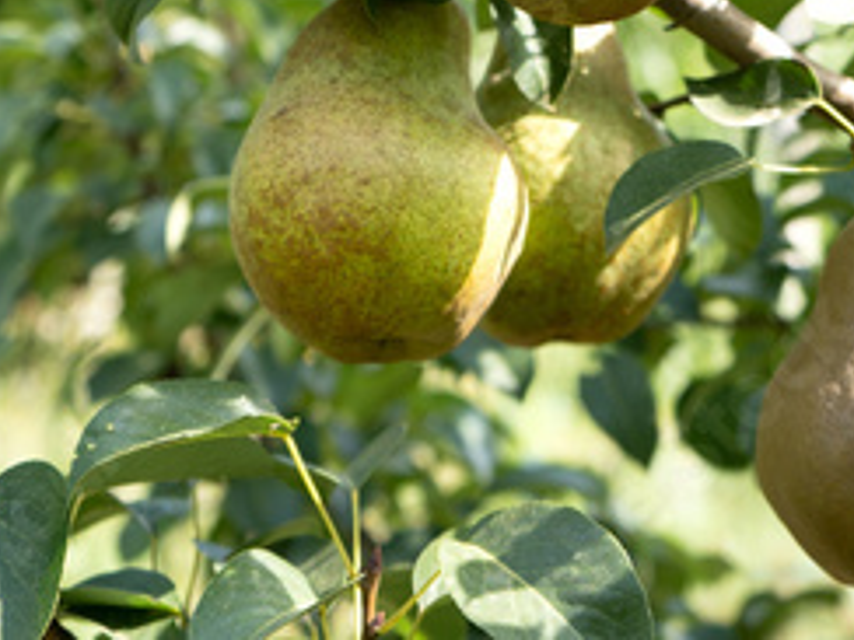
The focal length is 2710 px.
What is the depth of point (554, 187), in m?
0.777
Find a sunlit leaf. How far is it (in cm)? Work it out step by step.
Position in the image: (666, 183)
Endpoints: (607, 218), (733, 148)
Size in the image = √((733 - 607)² + (218 - 148)²) = 144 px
Actual size ≈ 3.7 cm
Distance = focal length × actual size / size in the image = 2710 × 3.7 / 144 = 69.6 cm
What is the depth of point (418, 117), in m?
0.712
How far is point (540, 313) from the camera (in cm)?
77.8
